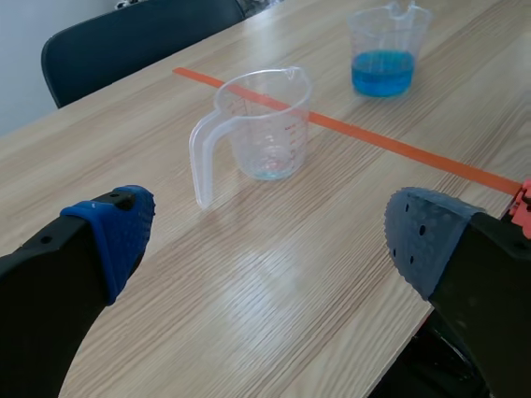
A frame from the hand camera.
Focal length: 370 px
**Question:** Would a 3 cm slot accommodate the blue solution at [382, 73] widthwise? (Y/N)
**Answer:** N.

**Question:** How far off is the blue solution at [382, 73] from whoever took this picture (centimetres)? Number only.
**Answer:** 45.1

